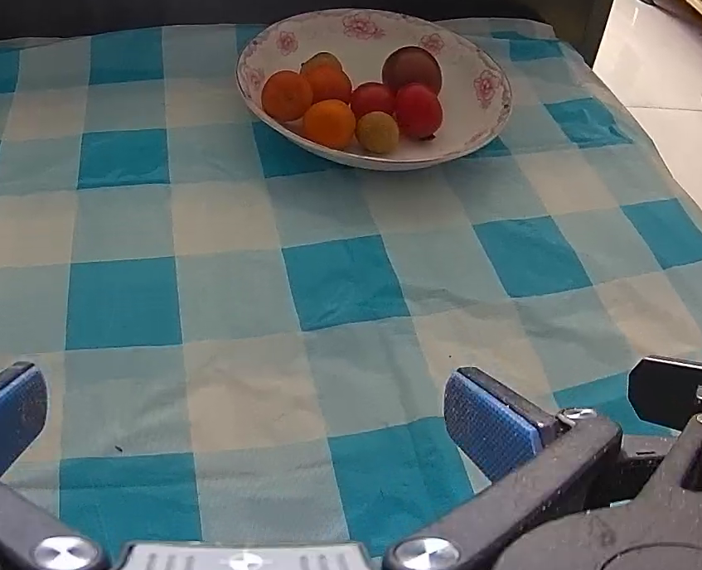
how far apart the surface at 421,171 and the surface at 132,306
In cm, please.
Roughly 18.8 cm in a straight line.

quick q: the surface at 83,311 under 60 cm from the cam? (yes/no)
Yes

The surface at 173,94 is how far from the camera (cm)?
39.0 cm or so.

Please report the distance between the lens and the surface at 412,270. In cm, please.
Maybe 31.6 cm.

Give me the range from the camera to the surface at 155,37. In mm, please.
About 410 mm from the camera.

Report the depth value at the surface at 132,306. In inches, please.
11.0 in.

